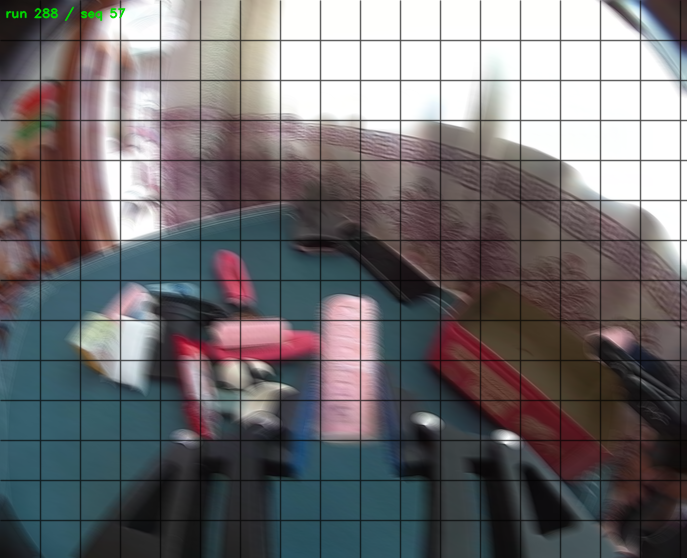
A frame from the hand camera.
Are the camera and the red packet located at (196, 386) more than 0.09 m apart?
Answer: Yes
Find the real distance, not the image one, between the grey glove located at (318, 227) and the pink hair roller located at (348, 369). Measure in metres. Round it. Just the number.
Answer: 0.39
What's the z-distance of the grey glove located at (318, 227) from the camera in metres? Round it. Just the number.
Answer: 0.46
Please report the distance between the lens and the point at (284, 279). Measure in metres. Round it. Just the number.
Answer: 0.38
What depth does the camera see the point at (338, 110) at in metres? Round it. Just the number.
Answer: 0.48
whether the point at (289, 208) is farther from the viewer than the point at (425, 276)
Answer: Yes
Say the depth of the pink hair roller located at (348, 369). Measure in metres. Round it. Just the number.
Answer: 0.11
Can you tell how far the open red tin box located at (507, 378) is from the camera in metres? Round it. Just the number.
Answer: 0.20
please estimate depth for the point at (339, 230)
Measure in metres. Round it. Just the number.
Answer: 0.46
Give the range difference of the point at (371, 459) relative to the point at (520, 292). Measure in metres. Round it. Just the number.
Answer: -0.14
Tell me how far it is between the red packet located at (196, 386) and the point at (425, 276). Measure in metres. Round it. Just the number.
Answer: 0.39
